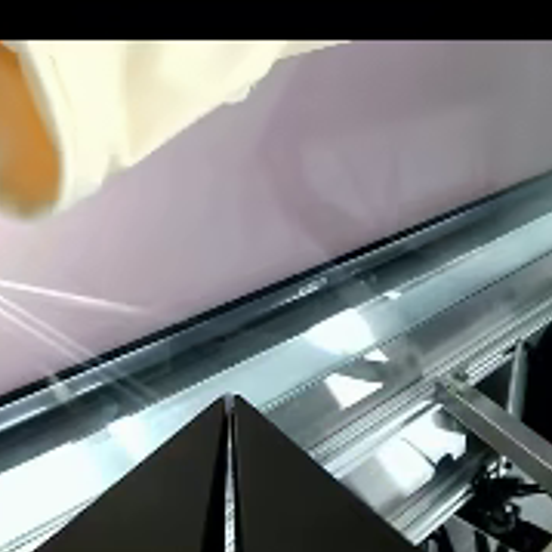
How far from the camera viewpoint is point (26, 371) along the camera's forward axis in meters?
0.336

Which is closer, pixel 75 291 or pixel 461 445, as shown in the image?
pixel 75 291

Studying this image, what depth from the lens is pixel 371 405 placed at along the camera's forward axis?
0.545 m

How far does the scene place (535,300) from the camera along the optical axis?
2.311 feet

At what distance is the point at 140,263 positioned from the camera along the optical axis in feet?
1.200

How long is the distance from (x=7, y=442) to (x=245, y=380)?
0.145 metres

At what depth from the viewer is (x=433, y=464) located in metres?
0.645

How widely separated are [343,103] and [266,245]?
0.309 ft

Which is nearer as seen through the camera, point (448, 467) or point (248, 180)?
point (248, 180)

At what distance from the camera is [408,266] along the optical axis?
21.14 inches

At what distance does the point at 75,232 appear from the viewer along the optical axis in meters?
0.331

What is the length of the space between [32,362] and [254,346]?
0.458 ft

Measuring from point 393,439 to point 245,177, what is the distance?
0.804ft

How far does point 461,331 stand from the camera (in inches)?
24.16

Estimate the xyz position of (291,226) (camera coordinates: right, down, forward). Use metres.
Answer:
(0.009, -0.029, 0.445)

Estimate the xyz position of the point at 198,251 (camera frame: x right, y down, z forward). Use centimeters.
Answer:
(-4.1, -1.3, 39.4)

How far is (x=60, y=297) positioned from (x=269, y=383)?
6.11 inches

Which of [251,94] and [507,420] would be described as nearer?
[251,94]

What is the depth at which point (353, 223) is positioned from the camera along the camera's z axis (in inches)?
19.31

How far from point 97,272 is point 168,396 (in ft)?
0.270

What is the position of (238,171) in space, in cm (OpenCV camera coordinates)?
(-2.0, -5.6, 39.5)
